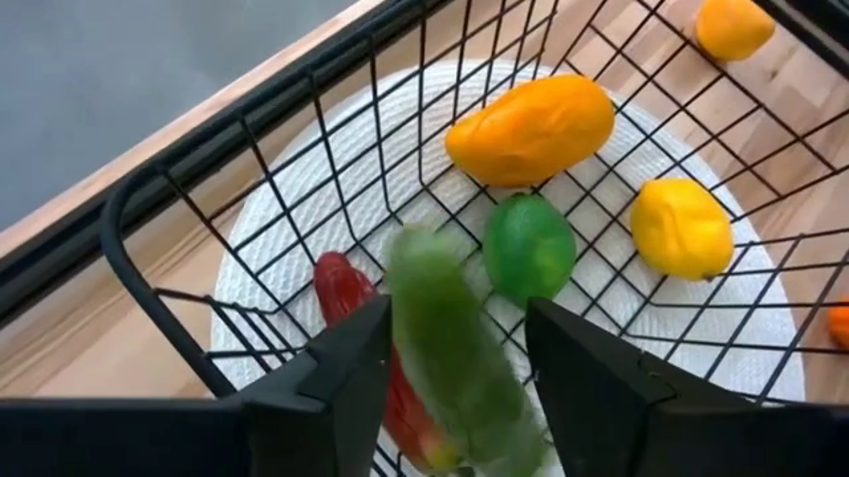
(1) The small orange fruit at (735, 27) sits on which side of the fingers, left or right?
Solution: Right for the small orange fruit at (735, 27).
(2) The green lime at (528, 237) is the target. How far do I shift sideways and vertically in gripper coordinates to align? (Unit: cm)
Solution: Shift 4.5 cm right and 2.3 cm down.
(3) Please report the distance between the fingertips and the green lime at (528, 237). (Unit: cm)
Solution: That's about 13.6 cm.
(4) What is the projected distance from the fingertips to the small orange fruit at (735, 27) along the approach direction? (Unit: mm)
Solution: Approx. 279 mm.
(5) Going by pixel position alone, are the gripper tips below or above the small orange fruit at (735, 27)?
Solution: The gripper tips appear below the small orange fruit at (735, 27) in the 2D image.
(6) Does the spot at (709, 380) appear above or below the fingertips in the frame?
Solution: In the frame, the spot at (709, 380) is below the fingertips.
